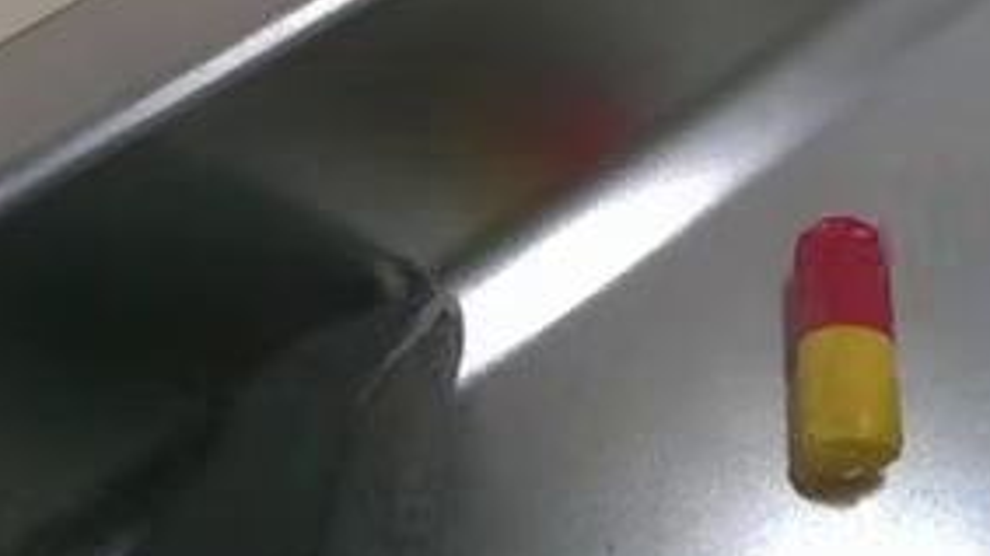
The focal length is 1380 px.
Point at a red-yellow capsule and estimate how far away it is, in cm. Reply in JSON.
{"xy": [844, 403], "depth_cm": 10.0}
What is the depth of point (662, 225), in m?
0.114
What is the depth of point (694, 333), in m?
0.111
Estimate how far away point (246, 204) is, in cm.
9.1
